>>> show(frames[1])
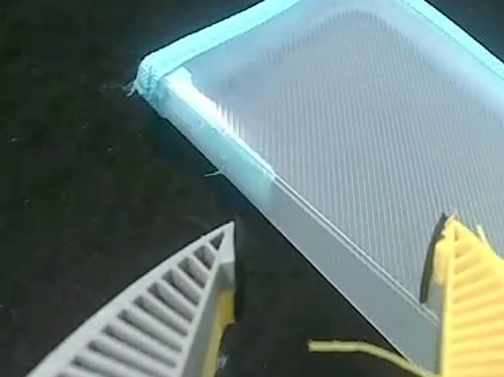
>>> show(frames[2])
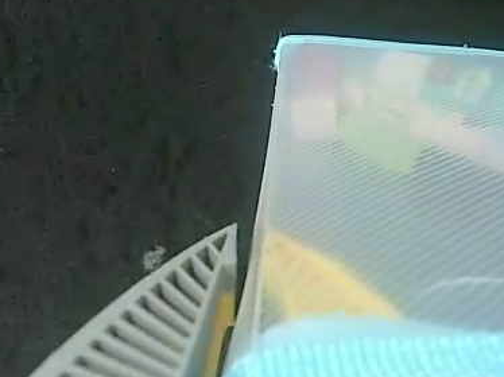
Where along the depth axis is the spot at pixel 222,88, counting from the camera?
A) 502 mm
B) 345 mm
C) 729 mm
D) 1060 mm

B

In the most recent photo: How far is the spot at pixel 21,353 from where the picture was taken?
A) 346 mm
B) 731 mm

A

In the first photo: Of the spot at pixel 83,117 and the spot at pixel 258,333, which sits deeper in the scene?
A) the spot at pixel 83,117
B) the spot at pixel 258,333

A

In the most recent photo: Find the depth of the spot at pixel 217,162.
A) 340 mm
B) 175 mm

A

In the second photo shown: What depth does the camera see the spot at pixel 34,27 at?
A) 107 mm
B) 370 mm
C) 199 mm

B

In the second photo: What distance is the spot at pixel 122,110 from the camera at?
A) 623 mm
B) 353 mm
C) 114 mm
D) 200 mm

B

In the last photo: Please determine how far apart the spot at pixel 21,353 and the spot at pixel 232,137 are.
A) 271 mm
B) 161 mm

B

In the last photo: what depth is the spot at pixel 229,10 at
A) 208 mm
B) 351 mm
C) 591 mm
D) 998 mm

B

